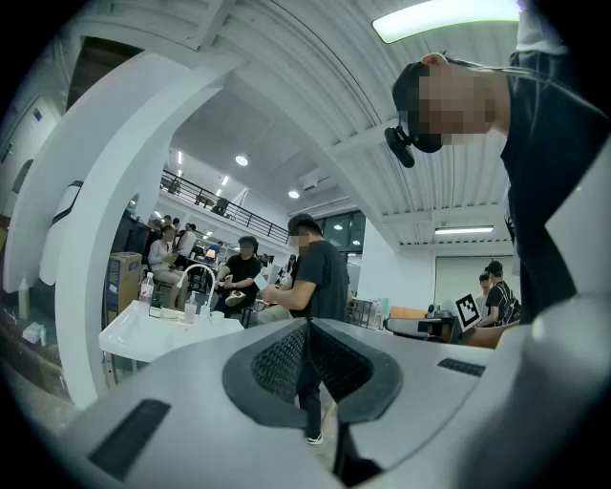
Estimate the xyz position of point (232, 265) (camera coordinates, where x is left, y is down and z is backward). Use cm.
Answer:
(99.9, 27.7, -183.3)

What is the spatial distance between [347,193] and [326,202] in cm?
414.5

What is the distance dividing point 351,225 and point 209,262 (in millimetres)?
5225

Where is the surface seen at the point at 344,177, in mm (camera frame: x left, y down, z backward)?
(-520, -919, -1821)

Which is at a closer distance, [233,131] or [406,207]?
[406,207]

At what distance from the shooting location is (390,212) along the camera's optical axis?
8.742ft

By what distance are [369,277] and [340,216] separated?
320.6cm

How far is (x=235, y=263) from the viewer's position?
1840 millimetres

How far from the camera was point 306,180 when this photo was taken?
5491 mm

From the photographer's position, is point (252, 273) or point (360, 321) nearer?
point (252, 273)

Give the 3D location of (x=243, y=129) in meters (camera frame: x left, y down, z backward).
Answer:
(2.165, -4.043, -4.031)

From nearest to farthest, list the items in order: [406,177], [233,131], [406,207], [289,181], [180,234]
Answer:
[406,177], [406,207], [180,234], [233,131], [289,181]

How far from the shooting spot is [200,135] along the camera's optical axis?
4138mm

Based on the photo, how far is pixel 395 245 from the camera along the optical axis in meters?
3.785

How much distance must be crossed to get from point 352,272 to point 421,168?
4123mm

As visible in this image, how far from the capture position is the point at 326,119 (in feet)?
4.329

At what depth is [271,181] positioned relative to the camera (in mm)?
6389

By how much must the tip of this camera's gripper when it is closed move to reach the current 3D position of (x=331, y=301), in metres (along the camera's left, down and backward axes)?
(-0.123, 0.234, -0.586)

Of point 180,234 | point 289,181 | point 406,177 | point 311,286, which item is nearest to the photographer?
point 311,286

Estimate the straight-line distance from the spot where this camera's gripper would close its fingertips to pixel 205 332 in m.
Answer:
0.887

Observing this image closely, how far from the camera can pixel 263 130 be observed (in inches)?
158.55

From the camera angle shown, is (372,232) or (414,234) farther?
(372,232)

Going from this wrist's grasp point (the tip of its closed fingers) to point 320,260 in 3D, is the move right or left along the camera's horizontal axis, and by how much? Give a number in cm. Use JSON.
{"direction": "right", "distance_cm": 6.5}

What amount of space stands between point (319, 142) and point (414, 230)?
10.197ft

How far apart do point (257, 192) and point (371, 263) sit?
20.449 ft

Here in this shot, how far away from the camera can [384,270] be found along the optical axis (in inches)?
162.04

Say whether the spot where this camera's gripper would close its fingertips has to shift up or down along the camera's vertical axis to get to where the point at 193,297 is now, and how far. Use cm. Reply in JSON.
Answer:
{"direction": "down", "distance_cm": 25.1}
